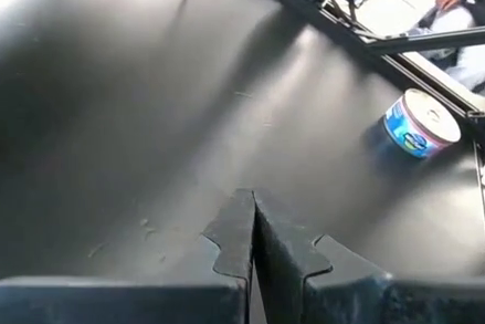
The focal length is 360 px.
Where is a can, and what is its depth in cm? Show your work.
Pixel: (422, 128)
Opposite edges: (396, 101), (443, 148)
Span in pixels = sqrt((443 - 396)^2 + (148 - 101)^2) = 66 px
Actual span: about 7.9 cm
Distance from the camera = focal length * actual span / span in pixels = 360 * 7.9 / 66 = 43.1 cm
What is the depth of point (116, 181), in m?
0.26
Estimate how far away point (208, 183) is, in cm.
29.3
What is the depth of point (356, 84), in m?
0.50
